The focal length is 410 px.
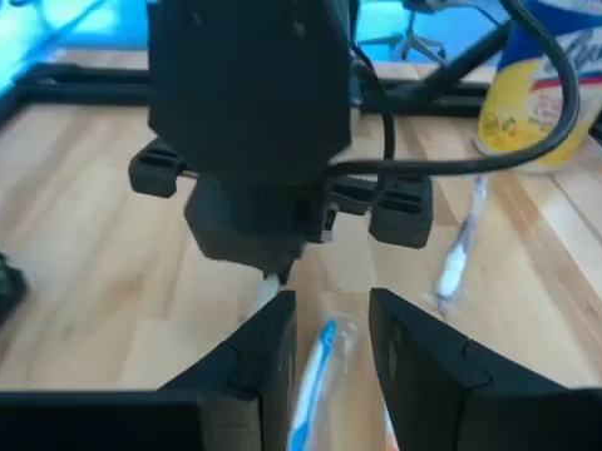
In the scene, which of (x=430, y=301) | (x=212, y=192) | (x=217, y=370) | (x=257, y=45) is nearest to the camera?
(x=217, y=370)

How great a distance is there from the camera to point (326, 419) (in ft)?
0.788

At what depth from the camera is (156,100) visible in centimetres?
12.4

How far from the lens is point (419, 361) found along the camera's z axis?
7.4 centimetres

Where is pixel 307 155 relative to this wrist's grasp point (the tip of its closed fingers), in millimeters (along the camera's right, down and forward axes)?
(-8, -42, 22)

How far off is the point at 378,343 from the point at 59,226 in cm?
34.3

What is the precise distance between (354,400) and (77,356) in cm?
18.1

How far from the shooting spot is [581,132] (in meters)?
0.414

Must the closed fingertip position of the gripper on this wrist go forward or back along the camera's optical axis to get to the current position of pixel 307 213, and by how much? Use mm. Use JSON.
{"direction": "forward", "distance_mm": 72}

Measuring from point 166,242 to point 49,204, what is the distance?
0.125 m

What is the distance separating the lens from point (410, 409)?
0.257ft

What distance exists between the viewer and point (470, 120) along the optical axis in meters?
0.530

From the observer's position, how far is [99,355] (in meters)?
0.263

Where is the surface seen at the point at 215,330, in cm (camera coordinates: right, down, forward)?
(-6.0, 7.3, 28.1)

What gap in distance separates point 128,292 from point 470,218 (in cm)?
30.4

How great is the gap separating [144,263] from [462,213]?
0.953ft

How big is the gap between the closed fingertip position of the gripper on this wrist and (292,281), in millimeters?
210

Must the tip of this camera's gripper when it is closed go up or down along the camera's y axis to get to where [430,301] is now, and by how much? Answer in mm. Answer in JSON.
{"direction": "down", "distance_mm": 38}

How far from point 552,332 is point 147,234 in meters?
0.328

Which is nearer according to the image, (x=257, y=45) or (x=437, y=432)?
(x=437, y=432)

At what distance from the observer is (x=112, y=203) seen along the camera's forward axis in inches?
14.80

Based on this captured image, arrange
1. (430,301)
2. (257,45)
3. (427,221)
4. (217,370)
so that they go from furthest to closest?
(430,301)
(427,221)
(257,45)
(217,370)

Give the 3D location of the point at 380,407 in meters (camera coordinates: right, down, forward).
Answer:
(0.049, 0.112, 0.246)

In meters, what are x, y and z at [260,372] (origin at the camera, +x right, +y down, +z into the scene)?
(-0.006, 0.023, 0.062)

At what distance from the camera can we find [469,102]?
53.2 cm

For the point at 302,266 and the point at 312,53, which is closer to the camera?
the point at 312,53
